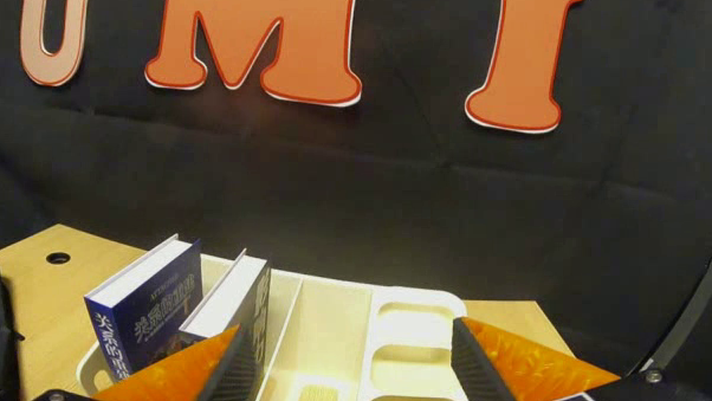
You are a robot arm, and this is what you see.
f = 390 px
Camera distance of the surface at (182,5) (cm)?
It's about 48.2 centimetres away.
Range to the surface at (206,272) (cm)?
Close to 42.2 centimetres.
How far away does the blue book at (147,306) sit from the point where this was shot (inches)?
Around 11.2 inches.
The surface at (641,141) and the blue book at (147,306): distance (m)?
I get 0.782 metres.
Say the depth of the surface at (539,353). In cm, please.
Depth: 11.3 centimetres.
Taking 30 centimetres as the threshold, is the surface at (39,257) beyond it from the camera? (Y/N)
Y
